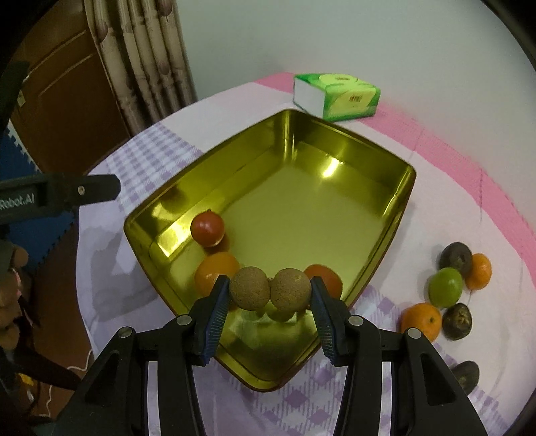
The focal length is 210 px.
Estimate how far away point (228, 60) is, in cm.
59.5
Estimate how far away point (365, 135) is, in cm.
28.2
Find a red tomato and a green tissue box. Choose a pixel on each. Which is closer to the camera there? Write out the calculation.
Red tomato: pixel (207, 228), depth ≈ 16.6 cm
Green tissue box: pixel (337, 96), depth ≈ 25.8 cm
Comparison: 16.6 < 25.8
Answer: red tomato
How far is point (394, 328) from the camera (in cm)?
13.5
